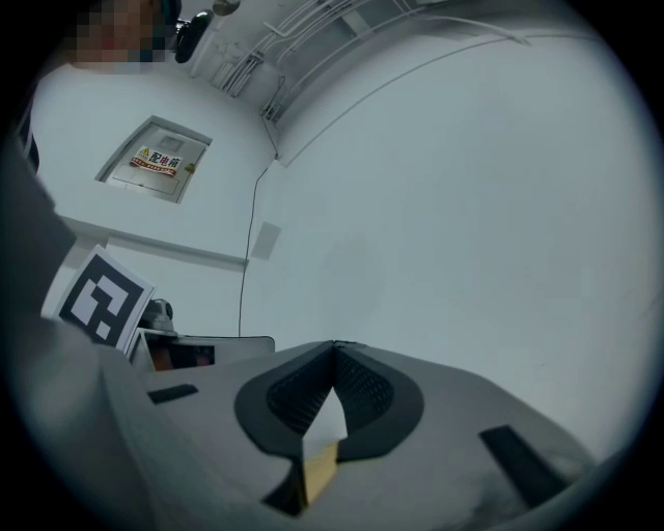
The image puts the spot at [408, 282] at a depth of 33.9 cm.
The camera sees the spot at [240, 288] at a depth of 69.7 cm.
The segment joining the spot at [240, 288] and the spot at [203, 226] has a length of 33.7 cm.
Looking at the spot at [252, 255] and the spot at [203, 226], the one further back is the spot at [252, 255].
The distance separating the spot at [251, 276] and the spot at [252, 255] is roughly 10.4 cm.
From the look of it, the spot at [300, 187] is 72.0 cm from the camera.
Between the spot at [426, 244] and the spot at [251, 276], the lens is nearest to the spot at [426, 244].
